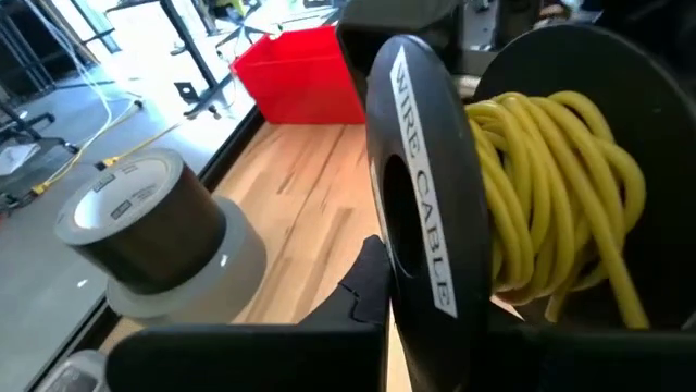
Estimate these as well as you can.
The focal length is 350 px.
Q: Please report the distance between the lens and the spot at x=85, y=265. Answer in a sentence.
A: The distance from the camera to the spot at x=85, y=265 is 1.731 m.
Q: i need the depth for the spot at x=331, y=322
Answer in a sentence.
A: The range from the camera to the spot at x=331, y=322 is 0.059 m.
Q: Compared with the spot at x=159, y=249, is the spot at x=28, y=34 closer to the camera? True or false?
A: false
